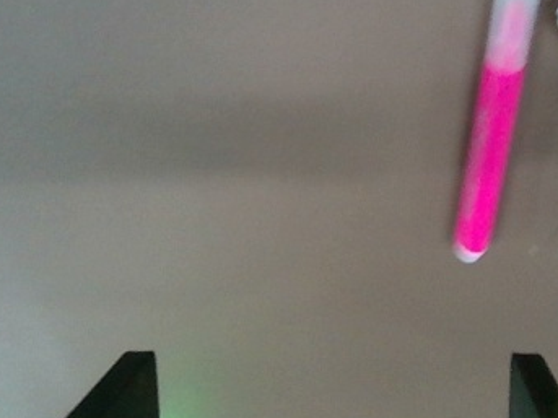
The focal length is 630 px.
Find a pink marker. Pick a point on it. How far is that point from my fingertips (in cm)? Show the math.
Where the fingertips would meet: pixel (332, 394), depth ≈ 16.4 cm
Pink marker: pixel (488, 137), depth ≈ 25.2 cm
Ahead = object depth − fingertip depth = 25.2 − 16.4 = 8.8 cm
Right of the fingertips ≈ 5.7 cm
Down from the fingertips ≈ -7.0 cm
Distance = √(ahead² + right² + down²) = √(8.8² + 5.7² + (-7.0)²) = 12.6 cm
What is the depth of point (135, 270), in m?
0.329
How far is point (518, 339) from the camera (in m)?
0.332
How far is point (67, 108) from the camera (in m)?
0.274
